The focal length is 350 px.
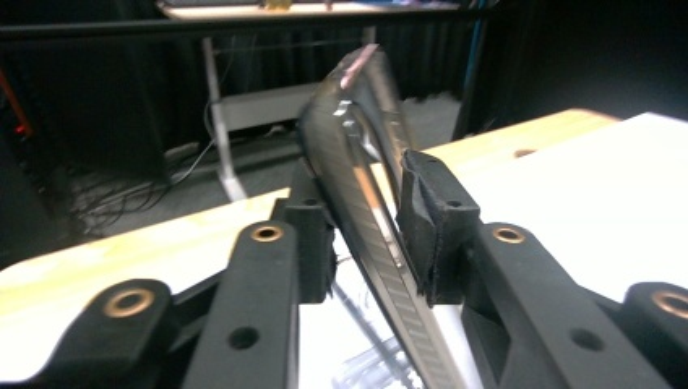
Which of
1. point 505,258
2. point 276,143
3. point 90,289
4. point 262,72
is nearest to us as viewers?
point 505,258

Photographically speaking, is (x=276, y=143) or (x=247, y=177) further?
(x=276, y=143)

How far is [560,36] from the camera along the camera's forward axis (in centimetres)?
125.7

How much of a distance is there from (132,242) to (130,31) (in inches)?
24.85

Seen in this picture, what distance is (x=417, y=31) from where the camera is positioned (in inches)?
88.69

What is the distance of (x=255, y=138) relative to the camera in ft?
6.649

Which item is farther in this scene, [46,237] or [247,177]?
[247,177]

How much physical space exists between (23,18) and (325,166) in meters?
1.373

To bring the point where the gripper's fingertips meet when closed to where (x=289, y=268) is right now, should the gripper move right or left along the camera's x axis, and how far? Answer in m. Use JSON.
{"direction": "left", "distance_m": 0.021}

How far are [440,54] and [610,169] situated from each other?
89.62 inches

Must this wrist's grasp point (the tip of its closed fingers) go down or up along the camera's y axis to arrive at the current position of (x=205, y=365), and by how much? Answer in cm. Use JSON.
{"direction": "down", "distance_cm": 1.7}

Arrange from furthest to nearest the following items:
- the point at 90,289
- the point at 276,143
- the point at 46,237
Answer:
the point at 276,143
the point at 46,237
the point at 90,289

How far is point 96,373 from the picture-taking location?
49 mm

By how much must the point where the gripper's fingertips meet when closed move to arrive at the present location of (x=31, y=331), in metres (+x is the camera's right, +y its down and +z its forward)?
(-0.189, 0.072, 0.088)

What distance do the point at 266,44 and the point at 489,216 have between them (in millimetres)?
1705

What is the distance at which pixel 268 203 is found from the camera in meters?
0.346

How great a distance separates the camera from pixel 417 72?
2.408 m

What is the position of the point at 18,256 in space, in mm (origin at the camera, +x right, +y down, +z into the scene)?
(-1013, 198, 1092)

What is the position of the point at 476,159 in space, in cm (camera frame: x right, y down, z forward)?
(16.4, -4.2, 42.9)

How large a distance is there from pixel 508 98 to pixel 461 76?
131.3 centimetres

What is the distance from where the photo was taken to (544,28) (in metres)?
1.304

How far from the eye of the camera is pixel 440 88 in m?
2.567

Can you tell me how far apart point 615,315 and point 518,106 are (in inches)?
61.63

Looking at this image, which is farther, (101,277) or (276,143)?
(276,143)

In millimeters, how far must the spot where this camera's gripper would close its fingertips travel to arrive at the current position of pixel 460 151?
371

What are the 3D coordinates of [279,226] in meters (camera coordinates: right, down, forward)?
(-0.014, 0.007, 0.079)

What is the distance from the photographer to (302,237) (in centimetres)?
8.6
